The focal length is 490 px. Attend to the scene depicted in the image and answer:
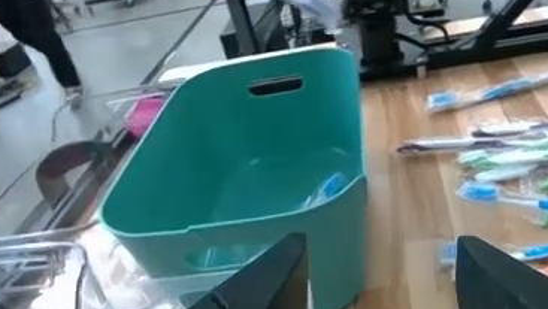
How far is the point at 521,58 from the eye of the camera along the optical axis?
650 millimetres

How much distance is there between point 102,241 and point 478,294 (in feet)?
1.63

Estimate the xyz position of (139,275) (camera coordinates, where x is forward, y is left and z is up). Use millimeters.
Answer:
(455, 121, -111)

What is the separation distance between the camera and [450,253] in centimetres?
38.4

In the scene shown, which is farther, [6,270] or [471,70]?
[471,70]

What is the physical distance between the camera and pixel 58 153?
64.3 cm

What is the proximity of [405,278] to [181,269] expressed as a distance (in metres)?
0.18

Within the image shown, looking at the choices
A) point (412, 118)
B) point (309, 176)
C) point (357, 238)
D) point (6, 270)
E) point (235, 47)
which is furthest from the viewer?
point (235, 47)

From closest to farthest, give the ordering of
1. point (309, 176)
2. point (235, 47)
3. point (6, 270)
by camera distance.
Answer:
point (6, 270) < point (309, 176) < point (235, 47)

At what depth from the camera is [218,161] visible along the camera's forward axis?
0.55m

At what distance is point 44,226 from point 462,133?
0.48 metres

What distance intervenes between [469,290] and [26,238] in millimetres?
366

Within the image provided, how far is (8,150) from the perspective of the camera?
10.389 ft

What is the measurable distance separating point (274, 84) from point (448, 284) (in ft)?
0.94

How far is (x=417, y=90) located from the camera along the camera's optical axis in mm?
648

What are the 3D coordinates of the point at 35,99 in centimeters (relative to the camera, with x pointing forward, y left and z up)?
(386.5, 174.7, 40.1)

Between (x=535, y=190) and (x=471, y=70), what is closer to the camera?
(x=535, y=190)

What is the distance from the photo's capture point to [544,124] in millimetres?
498

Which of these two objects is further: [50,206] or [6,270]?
[50,206]

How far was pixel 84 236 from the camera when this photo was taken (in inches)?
21.49

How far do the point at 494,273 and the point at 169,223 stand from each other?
376 millimetres

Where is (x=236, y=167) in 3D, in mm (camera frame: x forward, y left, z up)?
(569, 41, -16)

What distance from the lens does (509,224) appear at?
39.7 centimetres
